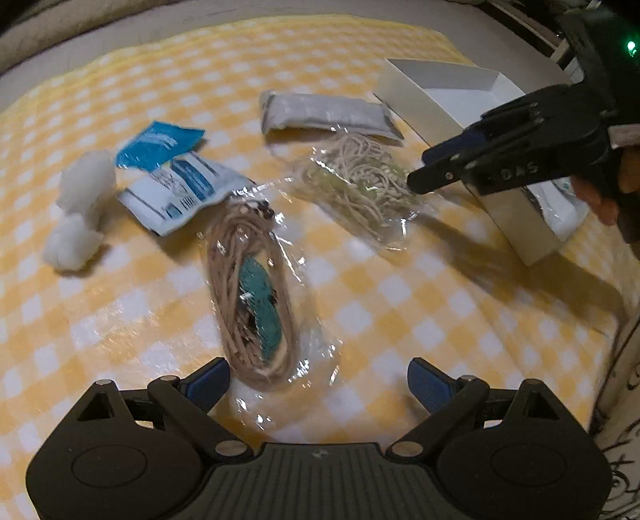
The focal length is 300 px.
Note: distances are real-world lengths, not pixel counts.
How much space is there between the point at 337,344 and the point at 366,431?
5.6cm

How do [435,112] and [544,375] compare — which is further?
[435,112]

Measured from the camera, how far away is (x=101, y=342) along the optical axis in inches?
5.62

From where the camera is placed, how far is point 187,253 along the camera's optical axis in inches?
7.16

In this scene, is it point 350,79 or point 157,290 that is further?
point 350,79

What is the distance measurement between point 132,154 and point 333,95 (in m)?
0.221

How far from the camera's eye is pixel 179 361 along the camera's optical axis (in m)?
0.153

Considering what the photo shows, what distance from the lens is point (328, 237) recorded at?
213 millimetres

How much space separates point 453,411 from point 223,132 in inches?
10.75

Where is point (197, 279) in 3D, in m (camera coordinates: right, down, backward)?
(-0.076, -0.008, -0.177)

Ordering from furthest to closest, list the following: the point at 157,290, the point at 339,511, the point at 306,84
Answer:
the point at 306,84 > the point at 157,290 > the point at 339,511

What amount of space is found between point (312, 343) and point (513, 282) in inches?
7.75

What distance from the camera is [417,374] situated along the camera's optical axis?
0.432ft

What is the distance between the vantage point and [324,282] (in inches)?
7.74

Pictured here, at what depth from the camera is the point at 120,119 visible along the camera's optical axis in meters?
0.214

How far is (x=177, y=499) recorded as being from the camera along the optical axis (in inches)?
1.61

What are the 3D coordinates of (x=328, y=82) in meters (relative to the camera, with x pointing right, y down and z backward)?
(0.011, -0.250, -0.291)

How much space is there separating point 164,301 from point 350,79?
0.330 metres

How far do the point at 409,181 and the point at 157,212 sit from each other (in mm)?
166

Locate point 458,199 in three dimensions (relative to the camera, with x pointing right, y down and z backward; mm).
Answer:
(135, -90, -257)

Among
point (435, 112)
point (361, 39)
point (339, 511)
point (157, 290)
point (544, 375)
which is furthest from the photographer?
point (361, 39)

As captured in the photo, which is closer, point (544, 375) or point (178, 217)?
point (178, 217)

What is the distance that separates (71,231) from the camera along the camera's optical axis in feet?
0.445
